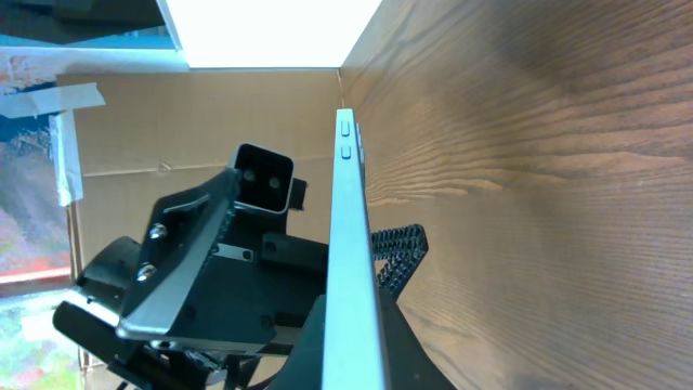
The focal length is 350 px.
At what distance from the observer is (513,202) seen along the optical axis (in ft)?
1.152

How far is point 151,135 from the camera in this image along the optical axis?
2.471ft

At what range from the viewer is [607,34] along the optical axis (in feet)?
0.814

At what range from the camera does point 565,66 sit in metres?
0.282

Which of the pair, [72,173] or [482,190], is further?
[72,173]

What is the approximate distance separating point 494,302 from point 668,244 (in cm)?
19.7

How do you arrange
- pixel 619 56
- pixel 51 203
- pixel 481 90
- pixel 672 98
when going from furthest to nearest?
1. pixel 51 203
2. pixel 481 90
3. pixel 619 56
4. pixel 672 98

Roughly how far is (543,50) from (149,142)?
0.741m

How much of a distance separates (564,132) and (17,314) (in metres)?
0.956

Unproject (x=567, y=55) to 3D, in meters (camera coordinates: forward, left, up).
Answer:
(0.279, -0.180, 0.110)

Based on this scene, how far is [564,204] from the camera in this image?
0.969 feet

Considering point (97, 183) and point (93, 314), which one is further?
point (97, 183)

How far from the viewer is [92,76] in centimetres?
73.6

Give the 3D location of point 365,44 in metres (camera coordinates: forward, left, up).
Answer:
(0.693, -0.044, 0.292)

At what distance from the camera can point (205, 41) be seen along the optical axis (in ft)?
2.372

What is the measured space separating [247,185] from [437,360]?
44.9 centimetres

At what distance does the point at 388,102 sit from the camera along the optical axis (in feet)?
2.022
